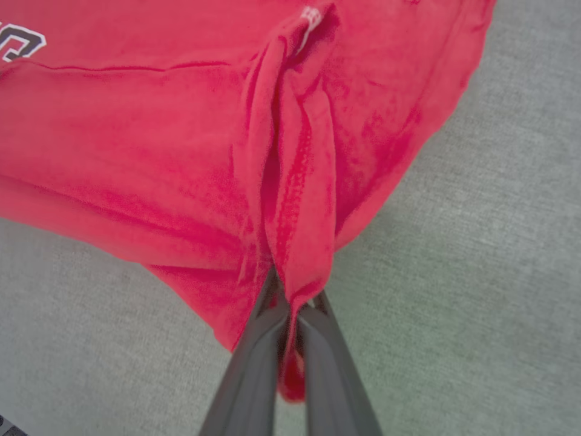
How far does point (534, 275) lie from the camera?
0.418 ft

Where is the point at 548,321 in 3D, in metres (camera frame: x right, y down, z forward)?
(0.109, 0.044, 0.126)

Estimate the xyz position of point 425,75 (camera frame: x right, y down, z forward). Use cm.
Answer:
(5.9, -6.2, 12.9)

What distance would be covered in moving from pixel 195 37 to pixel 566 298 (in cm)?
21.0

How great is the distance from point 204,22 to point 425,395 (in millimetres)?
209

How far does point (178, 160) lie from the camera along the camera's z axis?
144 mm

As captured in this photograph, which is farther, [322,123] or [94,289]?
[94,289]

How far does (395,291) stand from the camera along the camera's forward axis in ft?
0.443

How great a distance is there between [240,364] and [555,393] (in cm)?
14.4

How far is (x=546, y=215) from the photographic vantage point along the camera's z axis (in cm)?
12.9

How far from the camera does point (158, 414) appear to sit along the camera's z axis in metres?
0.157

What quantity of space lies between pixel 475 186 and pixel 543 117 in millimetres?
44

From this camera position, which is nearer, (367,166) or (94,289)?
(367,166)

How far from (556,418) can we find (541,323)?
41mm

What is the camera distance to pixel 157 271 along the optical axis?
5.72 inches

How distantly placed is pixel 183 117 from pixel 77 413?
0.598 feet

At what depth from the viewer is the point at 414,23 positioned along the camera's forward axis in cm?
13.1

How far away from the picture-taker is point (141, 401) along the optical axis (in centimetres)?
15.9

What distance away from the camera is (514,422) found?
0.413 feet

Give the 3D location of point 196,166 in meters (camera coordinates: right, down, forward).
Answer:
(-0.045, -0.025, 0.142)
